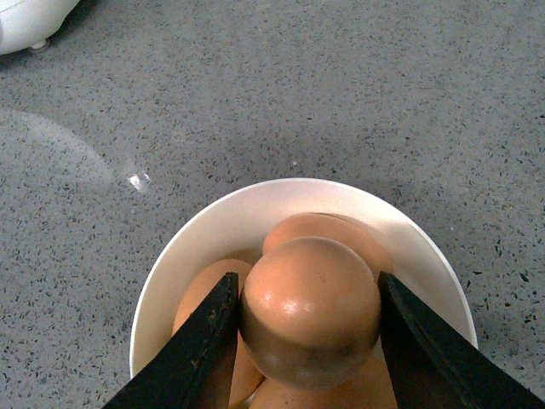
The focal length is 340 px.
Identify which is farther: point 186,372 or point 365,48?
point 365,48

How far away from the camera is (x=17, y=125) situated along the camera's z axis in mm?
248

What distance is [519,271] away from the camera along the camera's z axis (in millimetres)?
162

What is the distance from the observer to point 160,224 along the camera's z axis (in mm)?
196

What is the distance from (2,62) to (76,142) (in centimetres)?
13.1

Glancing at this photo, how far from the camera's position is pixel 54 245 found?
0.20 m

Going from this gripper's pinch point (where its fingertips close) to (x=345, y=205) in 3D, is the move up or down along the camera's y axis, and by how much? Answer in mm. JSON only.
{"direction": "up", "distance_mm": 24}

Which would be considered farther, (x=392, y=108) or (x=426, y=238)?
(x=392, y=108)

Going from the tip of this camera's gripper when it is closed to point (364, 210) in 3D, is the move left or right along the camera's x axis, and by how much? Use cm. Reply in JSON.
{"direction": "right", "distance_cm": 2.9}

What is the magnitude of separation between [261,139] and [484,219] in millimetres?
134

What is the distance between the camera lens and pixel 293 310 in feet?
0.27

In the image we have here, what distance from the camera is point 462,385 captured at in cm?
6.0

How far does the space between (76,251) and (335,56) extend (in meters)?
0.21

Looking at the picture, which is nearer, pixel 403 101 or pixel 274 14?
pixel 403 101

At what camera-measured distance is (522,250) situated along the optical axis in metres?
0.17

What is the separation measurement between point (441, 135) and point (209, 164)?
14.2 centimetres

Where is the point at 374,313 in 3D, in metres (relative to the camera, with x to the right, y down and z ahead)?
(0.026, 0.027, 0.086)

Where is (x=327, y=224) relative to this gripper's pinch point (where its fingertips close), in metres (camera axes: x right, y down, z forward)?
(0.014, -0.016, 0.037)

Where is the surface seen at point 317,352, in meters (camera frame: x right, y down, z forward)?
(0.011, 0.034, 0.081)

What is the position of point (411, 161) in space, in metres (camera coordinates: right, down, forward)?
(0.081, -0.027, 0.197)

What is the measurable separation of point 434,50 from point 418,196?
120mm

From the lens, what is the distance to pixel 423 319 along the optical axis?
0.08 meters

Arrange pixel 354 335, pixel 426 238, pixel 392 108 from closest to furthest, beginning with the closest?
pixel 354 335 → pixel 426 238 → pixel 392 108

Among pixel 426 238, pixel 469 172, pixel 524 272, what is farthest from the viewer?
pixel 469 172

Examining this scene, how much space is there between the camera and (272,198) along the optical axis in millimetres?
146

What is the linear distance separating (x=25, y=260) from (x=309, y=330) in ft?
0.63

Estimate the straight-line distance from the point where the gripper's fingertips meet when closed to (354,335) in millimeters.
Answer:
23
